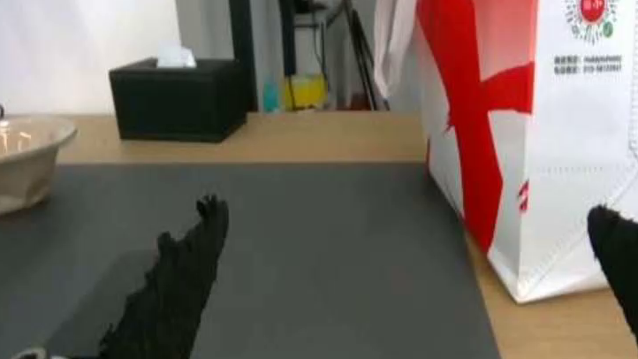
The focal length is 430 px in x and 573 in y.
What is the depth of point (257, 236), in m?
0.509
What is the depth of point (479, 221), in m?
0.421
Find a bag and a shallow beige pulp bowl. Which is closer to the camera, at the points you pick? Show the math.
Bag: at (587, 29), depth ≈ 34.3 cm
Shallow beige pulp bowl: at (0, 162), depth ≈ 48.6 cm
Compare the depths: 34.3 < 48.6
Answer: bag
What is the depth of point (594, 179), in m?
0.375
